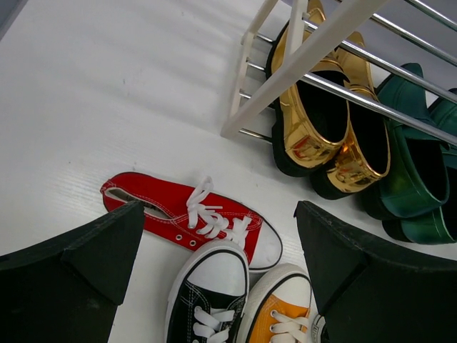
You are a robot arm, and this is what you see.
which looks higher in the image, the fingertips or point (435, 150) point (435, 150)
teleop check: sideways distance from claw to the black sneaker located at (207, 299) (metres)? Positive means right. -0.020
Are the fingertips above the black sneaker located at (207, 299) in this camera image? yes
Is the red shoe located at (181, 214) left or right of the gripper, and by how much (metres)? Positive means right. -0.051
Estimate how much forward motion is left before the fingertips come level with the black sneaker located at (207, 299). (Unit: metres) 0.006
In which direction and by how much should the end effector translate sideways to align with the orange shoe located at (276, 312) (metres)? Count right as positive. 0.063
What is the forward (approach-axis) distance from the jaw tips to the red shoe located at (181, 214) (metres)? 0.090
